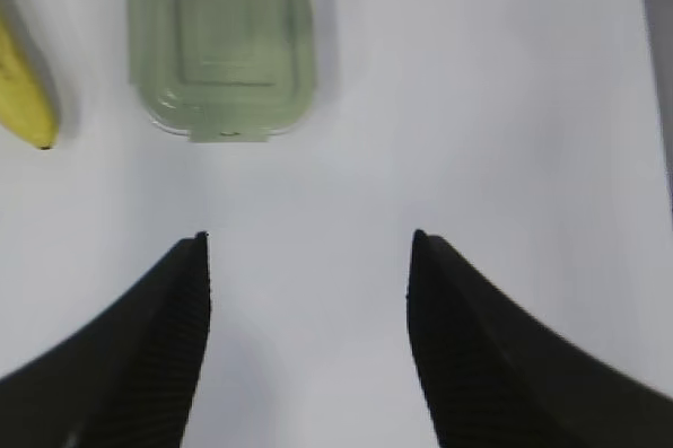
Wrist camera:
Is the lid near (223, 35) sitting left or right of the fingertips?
left
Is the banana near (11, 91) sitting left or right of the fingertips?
left
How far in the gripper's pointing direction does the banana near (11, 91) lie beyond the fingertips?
201 millimetres
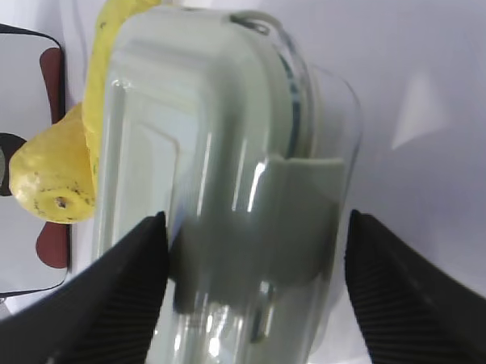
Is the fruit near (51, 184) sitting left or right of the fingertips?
left
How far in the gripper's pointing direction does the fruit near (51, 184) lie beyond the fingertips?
124 millimetres
